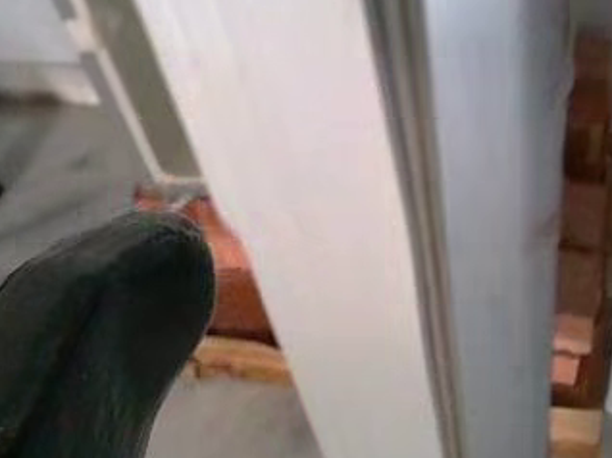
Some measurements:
Query: From this vantage point, how far off is point <112, 199>? A rough figure will do.
Result: ~127 cm
Query: Could you tell me how far apart point <77, 303> and point <112, 199> really are? A rough figure will do.
Result: ~123 cm
Query: Kindly provide the distance between point <35, 258> and point <599, 341>. A rough figure will do.
Result: ~80 cm
